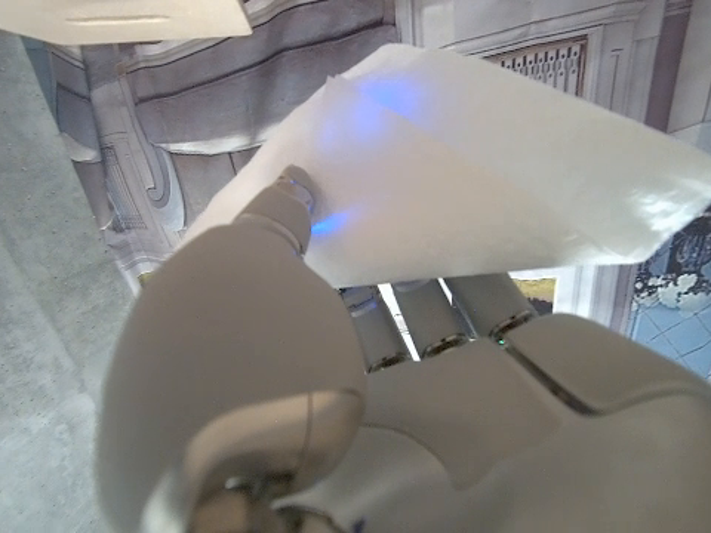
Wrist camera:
Prompt: Camera-to-spot at x=52, y=160 range? Answer in a sentence.
Response: The camera is separated from the spot at x=52, y=160 by 73.1cm.

Prompt: Camera-to-spot at x=150, y=108 range? Answer in a sentence.
Response: The camera is separated from the spot at x=150, y=108 by 68.7cm.

Prompt: Camera-to-spot at x=353, y=34 range? Answer in a sentence.
Response: The camera is separated from the spot at x=353, y=34 by 50.4cm.

